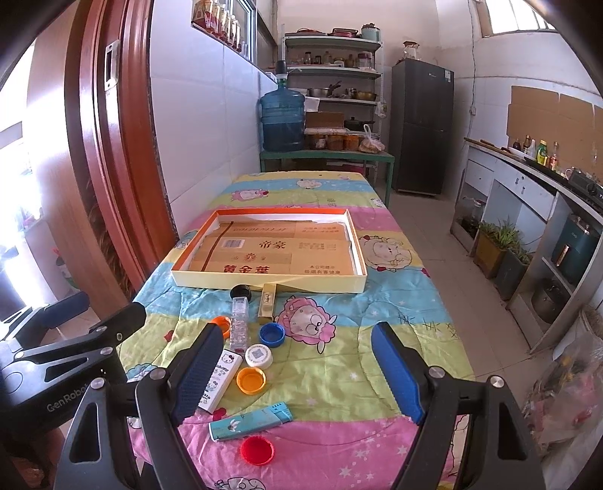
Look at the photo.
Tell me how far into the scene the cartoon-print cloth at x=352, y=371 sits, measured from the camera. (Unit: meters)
It's 0.233 meters away.
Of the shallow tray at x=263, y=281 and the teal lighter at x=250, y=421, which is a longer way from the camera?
It's the shallow tray.
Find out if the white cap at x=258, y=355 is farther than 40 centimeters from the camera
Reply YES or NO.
NO
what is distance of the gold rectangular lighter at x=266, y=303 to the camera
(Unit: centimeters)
It's about 29.8 centimeters away.
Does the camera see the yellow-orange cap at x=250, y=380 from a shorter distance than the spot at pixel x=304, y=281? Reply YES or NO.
YES
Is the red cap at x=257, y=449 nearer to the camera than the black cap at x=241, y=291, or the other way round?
The red cap sits closer.
